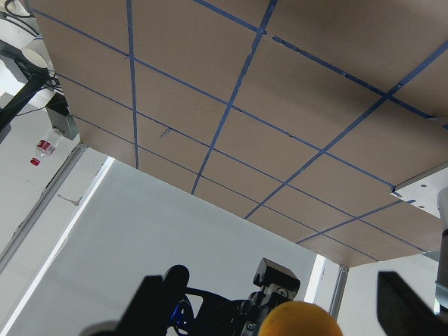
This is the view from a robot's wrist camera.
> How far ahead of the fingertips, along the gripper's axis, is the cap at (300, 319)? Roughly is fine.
5 cm
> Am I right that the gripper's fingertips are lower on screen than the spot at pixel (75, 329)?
no
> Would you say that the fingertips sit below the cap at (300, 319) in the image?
no
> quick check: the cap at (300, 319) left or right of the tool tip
right
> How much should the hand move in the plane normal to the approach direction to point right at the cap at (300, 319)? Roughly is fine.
right 2 cm, then down 5 cm
